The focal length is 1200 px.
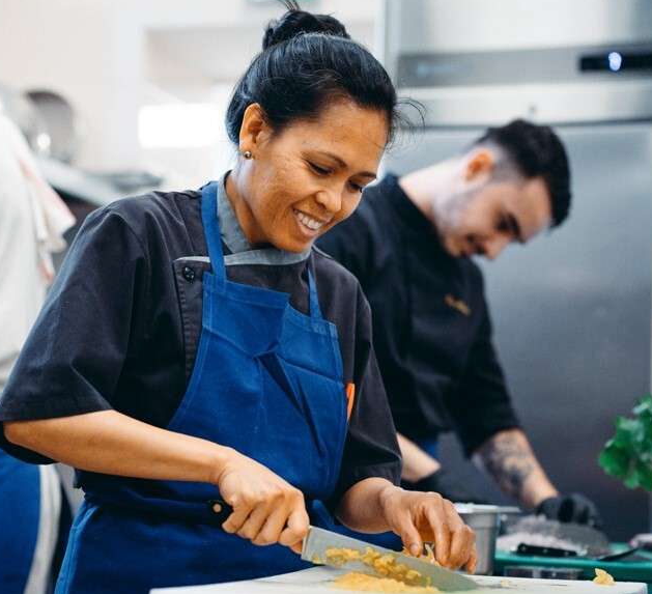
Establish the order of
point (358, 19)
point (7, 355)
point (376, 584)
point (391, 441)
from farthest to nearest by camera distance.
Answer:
1. point (358, 19)
2. point (7, 355)
3. point (391, 441)
4. point (376, 584)

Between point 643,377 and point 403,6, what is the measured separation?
124 centimetres

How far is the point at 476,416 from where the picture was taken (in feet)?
9.77

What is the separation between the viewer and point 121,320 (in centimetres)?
136

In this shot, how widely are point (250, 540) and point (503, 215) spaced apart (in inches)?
61.0

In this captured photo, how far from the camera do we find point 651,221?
3278 mm

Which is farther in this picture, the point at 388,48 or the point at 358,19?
the point at 358,19

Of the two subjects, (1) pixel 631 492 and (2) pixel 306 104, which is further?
(1) pixel 631 492

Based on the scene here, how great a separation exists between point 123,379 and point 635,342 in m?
2.16

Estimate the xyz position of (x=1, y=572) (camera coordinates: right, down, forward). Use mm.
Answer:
(-551, 469, 2035)

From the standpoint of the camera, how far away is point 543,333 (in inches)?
132

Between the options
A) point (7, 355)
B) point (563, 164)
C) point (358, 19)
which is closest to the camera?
point (7, 355)

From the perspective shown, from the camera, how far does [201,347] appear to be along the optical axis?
140 cm

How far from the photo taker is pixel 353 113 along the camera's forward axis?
145 centimetres

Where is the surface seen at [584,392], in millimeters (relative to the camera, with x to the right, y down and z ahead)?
(712, 263, 3307)

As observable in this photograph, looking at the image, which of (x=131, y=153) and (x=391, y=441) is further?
(x=131, y=153)

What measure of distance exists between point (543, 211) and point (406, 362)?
1.56ft

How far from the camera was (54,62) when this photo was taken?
5645 mm

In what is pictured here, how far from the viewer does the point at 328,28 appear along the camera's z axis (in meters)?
1.62

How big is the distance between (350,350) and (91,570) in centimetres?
45

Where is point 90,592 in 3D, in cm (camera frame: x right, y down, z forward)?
(-27, 34, 136)

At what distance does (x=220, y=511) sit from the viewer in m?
1.38

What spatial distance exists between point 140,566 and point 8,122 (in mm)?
1256
